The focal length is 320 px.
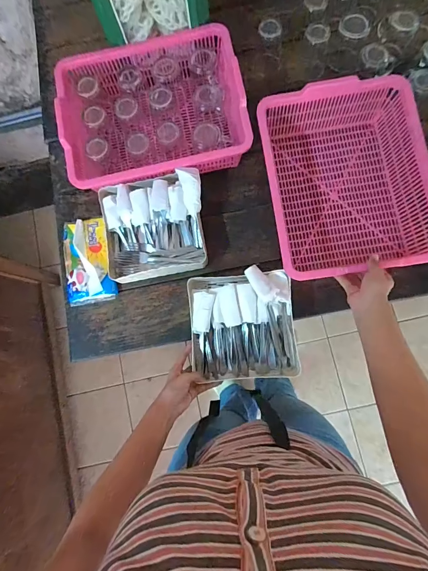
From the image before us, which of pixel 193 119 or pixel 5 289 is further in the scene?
pixel 5 289

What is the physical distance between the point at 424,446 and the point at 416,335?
3.647 ft

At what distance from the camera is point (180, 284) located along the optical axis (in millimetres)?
712

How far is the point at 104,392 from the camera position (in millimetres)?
1328

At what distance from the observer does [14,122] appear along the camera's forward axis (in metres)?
1.41

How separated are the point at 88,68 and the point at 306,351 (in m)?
1.18

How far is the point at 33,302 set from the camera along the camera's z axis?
1166 mm

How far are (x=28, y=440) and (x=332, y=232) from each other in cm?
110.7

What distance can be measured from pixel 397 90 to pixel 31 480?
1426 millimetres

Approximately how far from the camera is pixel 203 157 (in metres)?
0.69

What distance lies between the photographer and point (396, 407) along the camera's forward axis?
0.40 meters

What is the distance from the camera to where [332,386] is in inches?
50.18

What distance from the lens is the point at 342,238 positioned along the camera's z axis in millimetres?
706

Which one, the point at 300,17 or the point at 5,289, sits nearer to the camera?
the point at 300,17

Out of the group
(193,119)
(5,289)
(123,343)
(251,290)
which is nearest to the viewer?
(251,290)

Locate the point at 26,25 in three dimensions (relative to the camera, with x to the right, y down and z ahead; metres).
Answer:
(-0.628, -0.869, 1.065)

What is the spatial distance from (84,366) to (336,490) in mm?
1254

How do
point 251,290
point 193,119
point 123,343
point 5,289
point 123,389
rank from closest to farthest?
1. point 251,290
2. point 123,343
3. point 193,119
4. point 5,289
5. point 123,389

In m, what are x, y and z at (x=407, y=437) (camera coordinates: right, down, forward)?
(0.230, 0.180, 0.379)

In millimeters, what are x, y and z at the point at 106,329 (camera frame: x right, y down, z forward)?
(-238, 96, 702)

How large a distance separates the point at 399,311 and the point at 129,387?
116.5 cm

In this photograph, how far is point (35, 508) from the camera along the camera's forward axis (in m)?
0.99

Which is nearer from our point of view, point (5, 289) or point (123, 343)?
point (123, 343)
